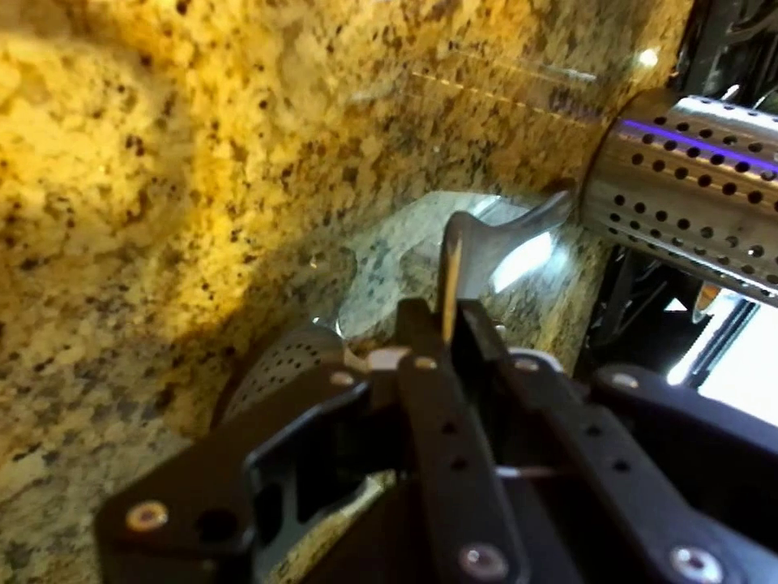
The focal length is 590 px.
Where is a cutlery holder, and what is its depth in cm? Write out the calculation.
Position in the image: (715, 190)
Edge pixels: (710, 266), (770, 116)
Span in the image = √((770 − 710)² + (266 − 116)²) = 162 px
Real span ≈ 10.4 cm
Distance from the camera = focal length × real span ÷ span in the image = 590 × 10.4 ÷ 162 = 37.9 cm
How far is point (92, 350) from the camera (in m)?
0.199
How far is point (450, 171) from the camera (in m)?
0.306
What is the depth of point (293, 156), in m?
0.223
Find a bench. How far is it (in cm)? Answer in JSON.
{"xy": [18, 203], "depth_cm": 16.0}
